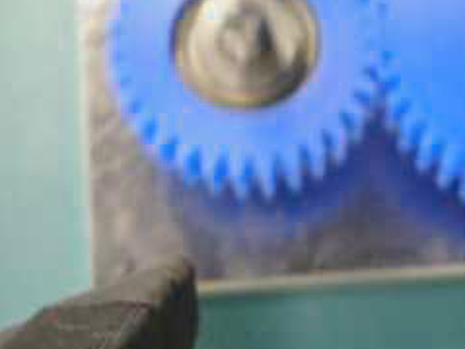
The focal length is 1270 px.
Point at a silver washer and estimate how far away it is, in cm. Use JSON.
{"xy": [246, 34], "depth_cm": 28.3}
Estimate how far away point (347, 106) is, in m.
0.288
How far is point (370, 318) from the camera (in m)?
0.343
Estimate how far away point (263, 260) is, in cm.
32.2
